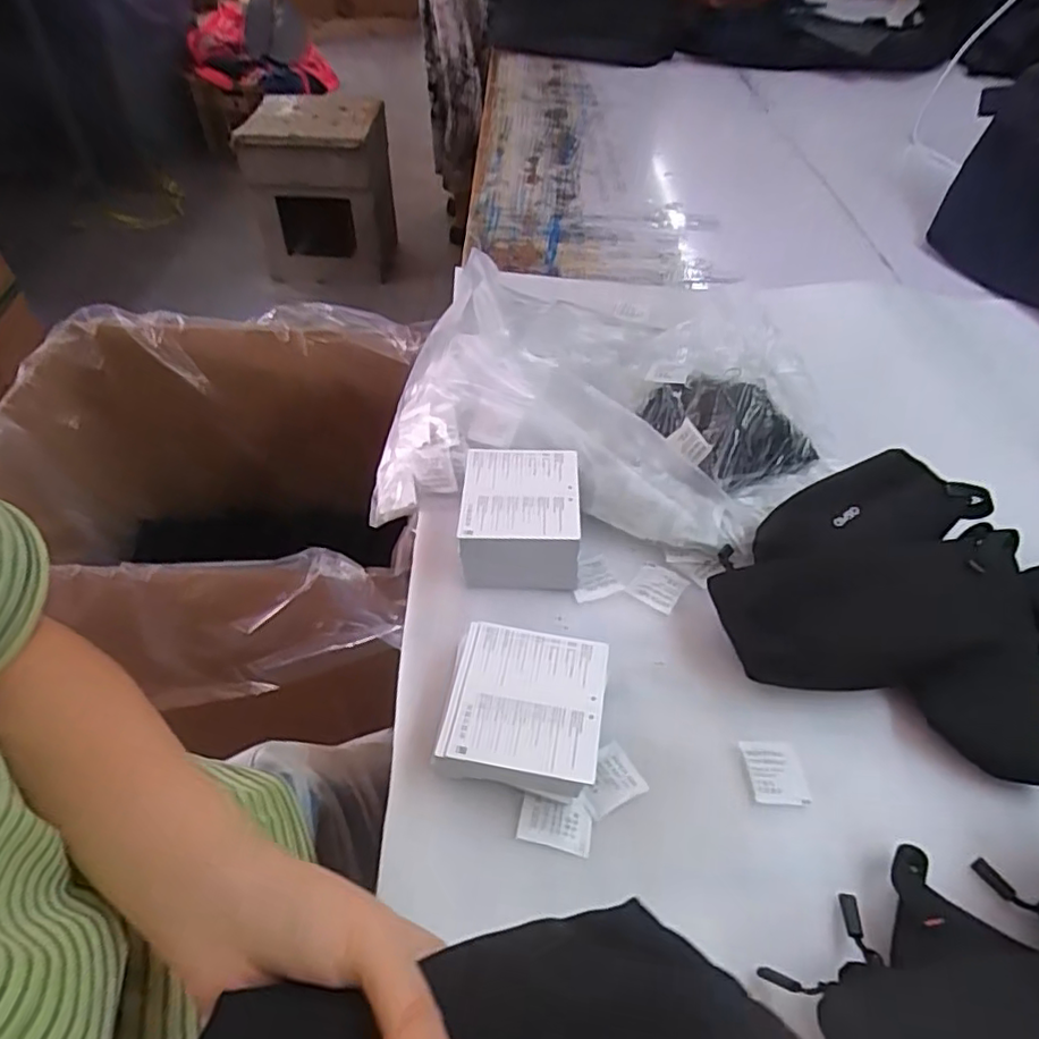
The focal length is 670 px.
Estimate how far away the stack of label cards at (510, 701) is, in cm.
43.9
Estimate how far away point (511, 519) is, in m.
0.51
